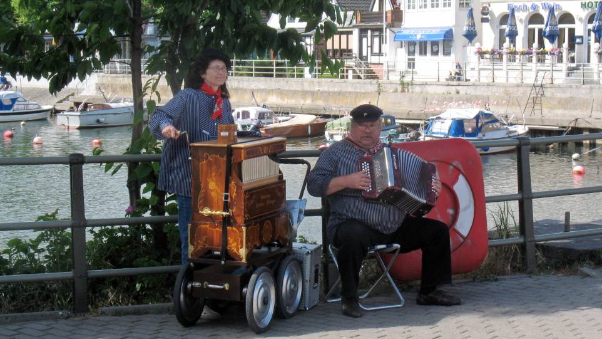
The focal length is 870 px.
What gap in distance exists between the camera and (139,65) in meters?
7.22

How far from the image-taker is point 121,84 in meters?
60.1

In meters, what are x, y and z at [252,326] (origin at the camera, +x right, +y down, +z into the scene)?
(-0.30, 0.97, 5.38)

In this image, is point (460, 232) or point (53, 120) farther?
point (53, 120)

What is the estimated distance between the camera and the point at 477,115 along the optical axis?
36.6 meters

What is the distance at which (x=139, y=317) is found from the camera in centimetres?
591

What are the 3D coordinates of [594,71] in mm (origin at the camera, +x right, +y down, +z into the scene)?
(13964, -4680, 41459)

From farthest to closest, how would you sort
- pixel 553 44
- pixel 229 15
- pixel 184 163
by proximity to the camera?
pixel 553 44, pixel 229 15, pixel 184 163

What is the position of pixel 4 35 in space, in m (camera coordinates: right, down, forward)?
(-2.41, -1.09, 7.12)

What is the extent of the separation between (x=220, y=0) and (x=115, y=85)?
5536 centimetres

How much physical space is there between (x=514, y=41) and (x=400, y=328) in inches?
1823

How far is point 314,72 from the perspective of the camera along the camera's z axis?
8.08 metres

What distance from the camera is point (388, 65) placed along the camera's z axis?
187 ft

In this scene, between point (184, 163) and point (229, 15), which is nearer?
point (184, 163)

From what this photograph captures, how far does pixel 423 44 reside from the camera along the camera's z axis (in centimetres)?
5635

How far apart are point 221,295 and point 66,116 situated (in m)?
45.6

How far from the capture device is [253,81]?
52.0 meters

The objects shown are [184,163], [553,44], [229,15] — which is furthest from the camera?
[553,44]

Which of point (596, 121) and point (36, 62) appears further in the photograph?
point (596, 121)

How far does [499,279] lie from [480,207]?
2.03 ft

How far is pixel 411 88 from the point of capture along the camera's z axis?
4571 cm

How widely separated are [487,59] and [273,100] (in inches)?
492

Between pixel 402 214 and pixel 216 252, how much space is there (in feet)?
4.48
